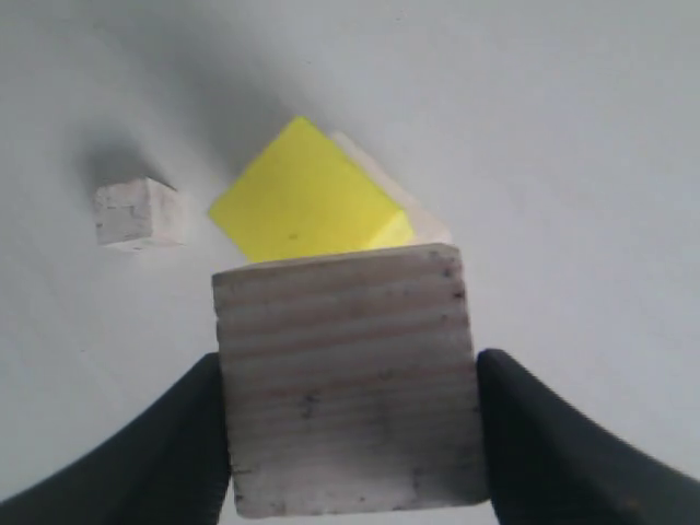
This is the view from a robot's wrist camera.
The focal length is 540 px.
To centre the small pale cube near 139,212 in a zoomed-in view, which direction should the image itself be dragged, left or right?
right
Which way would you flick the yellow cube near 302,201, right or left from the camera's view, to widen its gap to the small pale cube near 139,212?
right
